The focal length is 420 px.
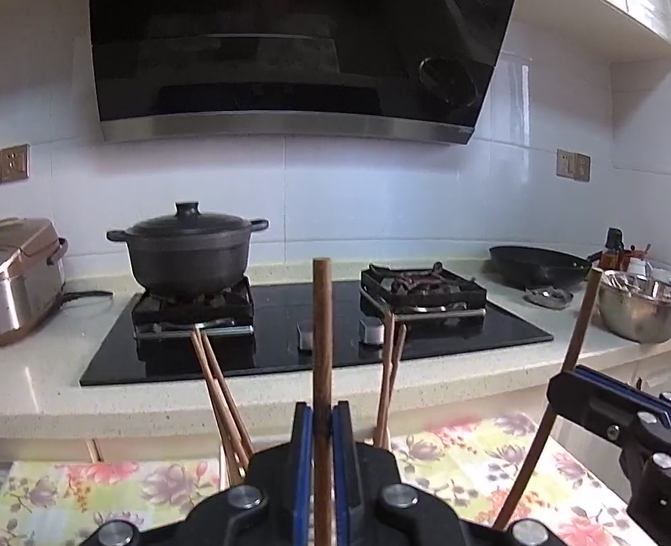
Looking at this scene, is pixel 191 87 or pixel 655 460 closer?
pixel 655 460

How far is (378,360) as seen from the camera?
603 mm

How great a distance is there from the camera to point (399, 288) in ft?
2.588

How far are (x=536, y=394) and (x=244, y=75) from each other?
2.720 ft

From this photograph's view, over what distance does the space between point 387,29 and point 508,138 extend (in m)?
0.569

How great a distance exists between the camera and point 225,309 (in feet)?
2.270

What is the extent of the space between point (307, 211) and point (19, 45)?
92.9cm

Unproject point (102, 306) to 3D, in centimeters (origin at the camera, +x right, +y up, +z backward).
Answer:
(-51.7, -6.5, -82.7)

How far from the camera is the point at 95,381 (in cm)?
49.5

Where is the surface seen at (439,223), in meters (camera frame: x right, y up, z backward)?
(0.293, 0.144, -1.158)

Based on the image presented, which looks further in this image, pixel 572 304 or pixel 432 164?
pixel 432 164

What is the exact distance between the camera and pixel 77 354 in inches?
23.12

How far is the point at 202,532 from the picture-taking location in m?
0.061

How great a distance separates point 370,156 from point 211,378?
0.855 m

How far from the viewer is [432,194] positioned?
3.715 ft

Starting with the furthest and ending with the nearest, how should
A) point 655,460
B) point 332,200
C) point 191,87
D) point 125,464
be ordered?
point 332,200
point 191,87
point 125,464
point 655,460

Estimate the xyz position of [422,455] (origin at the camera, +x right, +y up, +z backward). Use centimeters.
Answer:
(12.1, -24.8, -52.8)

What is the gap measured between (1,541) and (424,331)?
72.5 centimetres

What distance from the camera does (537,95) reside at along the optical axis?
1.149m

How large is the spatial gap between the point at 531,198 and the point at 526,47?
0.503 meters

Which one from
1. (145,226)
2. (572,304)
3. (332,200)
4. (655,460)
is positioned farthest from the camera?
(332,200)

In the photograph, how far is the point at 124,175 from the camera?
0.911m

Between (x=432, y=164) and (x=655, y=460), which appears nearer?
(x=655, y=460)
